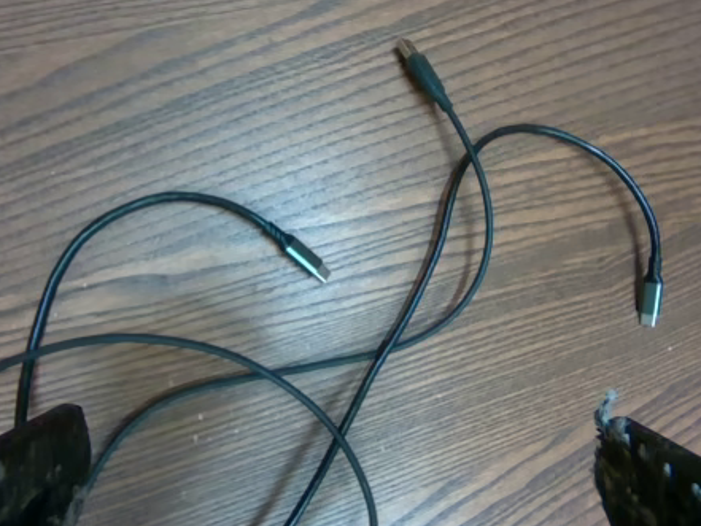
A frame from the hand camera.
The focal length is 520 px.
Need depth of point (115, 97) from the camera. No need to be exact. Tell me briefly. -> The z-distance from the camera to point (115, 97) is 27 cm.
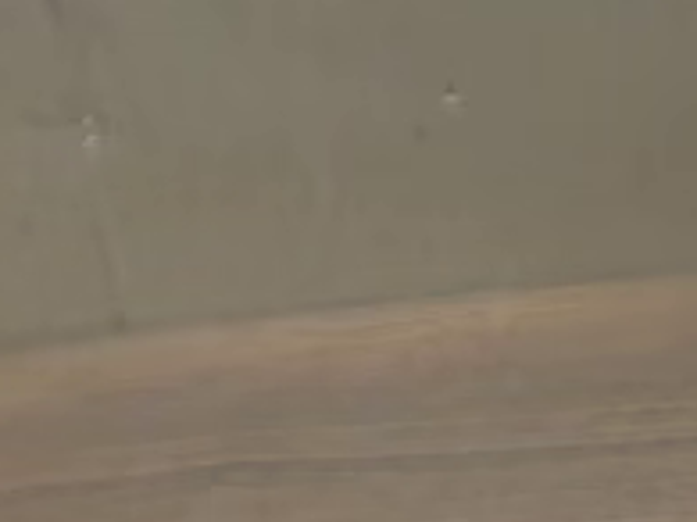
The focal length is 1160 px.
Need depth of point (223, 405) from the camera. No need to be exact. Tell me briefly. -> The z-distance from the camera to point (223, 405) is 55 cm.
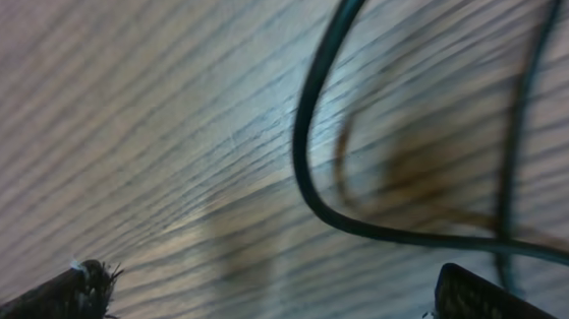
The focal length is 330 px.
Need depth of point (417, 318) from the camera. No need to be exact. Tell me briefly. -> The z-distance from the camera to point (417, 318) is 13 cm.
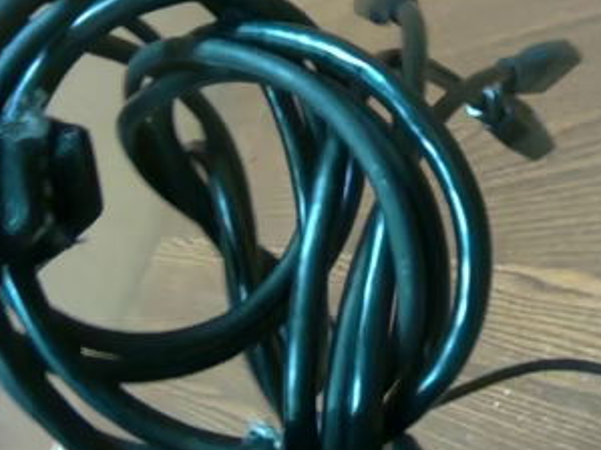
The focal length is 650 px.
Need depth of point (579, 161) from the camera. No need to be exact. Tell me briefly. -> The z-distance from the camera to point (579, 161) is 43 cm.
